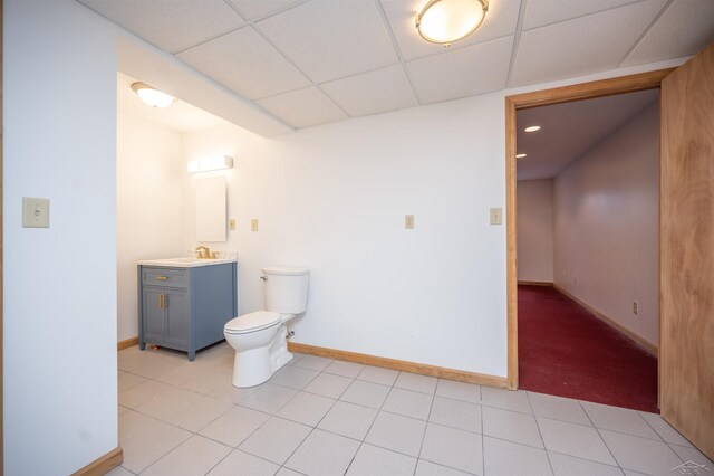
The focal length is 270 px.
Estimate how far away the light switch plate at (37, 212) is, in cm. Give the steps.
Opposite edges: (35, 197), (35, 228)
Actual size: about 12.3 cm
Apparent size = 228 - 197 = 31 px
Distance = focal length * actual size / apparent size = 270 * 12.3 / 31 = 107.1 cm
